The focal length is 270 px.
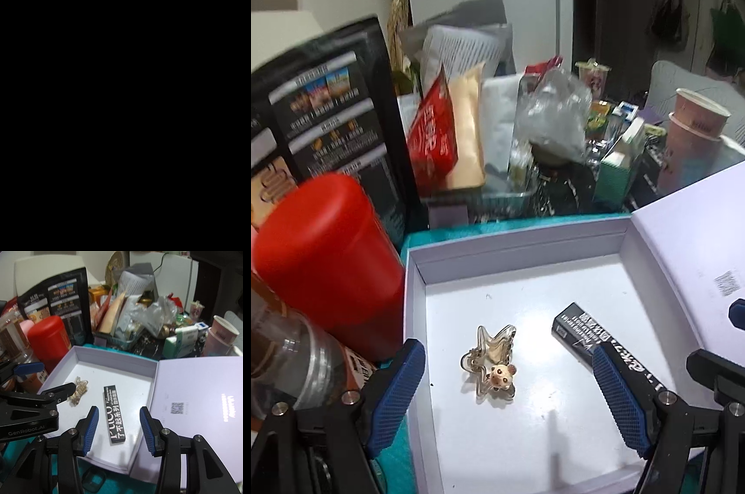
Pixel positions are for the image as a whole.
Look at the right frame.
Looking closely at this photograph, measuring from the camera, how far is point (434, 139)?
27.3cm

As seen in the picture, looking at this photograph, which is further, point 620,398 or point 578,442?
point 578,442

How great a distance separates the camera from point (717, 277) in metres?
0.167

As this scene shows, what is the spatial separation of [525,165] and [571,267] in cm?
12.9

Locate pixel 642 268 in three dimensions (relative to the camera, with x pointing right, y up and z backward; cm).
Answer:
(14.2, -1.9, -23.4)

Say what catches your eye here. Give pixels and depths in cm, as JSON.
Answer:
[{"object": "desk", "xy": [403, 490], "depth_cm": 14.0}, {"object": "red canister", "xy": [329, 255], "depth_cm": 13.8}, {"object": "open white box", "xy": [417, 307], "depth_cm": 22.1}]

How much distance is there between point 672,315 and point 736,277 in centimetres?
7.0

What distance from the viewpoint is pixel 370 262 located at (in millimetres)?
170

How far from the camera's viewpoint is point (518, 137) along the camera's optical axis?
30.4cm

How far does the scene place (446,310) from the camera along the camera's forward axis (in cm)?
25.1

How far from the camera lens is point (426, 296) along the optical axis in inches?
10.35

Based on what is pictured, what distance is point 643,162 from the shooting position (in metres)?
0.447

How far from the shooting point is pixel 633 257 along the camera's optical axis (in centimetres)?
25.1

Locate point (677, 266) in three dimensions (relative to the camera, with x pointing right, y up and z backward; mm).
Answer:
(155, -13, -194)

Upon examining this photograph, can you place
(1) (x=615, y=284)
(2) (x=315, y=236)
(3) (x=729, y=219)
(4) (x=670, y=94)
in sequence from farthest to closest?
(4) (x=670, y=94) → (1) (x=615, y=284) → (3) (x=729, y=219) → (2) (x=315, y=236)

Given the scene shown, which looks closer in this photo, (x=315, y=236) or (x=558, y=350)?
(x=315, y=236)

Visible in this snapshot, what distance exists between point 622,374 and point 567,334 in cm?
13.7

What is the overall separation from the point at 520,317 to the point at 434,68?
41.2cm
